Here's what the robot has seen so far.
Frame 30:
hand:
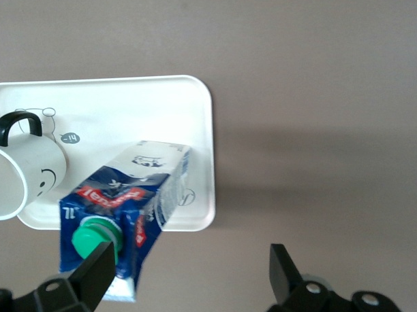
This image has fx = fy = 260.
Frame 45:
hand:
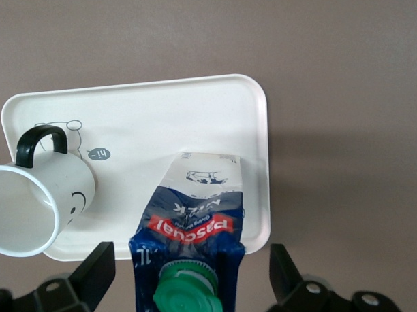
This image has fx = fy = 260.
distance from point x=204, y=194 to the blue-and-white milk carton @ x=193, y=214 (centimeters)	3
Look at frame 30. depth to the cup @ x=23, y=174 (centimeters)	30
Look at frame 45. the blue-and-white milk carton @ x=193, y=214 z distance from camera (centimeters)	18
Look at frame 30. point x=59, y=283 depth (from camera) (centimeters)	11
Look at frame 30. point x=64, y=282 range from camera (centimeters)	11
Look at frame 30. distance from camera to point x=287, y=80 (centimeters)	33
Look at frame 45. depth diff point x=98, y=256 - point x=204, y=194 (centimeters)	-8
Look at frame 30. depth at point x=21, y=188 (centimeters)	37
